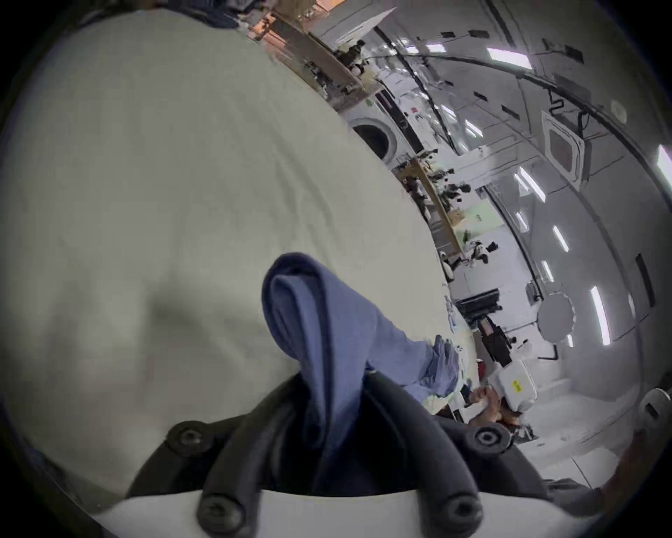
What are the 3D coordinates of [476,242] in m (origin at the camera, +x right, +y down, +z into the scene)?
(3.051, -0.583, 3.639)

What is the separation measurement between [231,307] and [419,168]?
1671 millimetres

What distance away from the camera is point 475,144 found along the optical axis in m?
5.123

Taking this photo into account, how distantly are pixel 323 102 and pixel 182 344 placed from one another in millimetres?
926

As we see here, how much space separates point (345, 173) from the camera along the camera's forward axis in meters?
0.464

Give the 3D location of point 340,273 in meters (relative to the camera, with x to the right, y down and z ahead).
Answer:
(0.006, 0.006, 0.298)

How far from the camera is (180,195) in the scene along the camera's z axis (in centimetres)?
13.9

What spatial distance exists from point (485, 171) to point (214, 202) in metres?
7.661

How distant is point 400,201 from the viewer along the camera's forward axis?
0.861 meters

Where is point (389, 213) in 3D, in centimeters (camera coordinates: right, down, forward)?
(17.8, -18.9, 63.3)

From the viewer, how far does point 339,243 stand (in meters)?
0.326

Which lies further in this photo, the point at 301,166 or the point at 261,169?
the point at 301,166

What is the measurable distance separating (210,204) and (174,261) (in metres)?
0.070

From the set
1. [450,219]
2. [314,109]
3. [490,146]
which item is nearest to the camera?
[314,109]

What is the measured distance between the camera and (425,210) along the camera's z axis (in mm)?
4227

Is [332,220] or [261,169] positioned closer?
[261,169]

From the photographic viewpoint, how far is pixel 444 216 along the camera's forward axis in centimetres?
177.5

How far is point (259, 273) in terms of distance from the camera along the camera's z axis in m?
0.189

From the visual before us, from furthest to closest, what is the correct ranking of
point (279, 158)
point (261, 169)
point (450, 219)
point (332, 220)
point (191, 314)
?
1. point (450, 219)
2. point (332, 220)
3. point (279, 158)
4. point (261, 169)
5. point (191, 314)

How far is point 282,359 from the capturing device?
177mm

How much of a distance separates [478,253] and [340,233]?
4.191 m

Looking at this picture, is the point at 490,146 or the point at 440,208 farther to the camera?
the point at 490,146

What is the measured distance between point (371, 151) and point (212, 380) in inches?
41.45
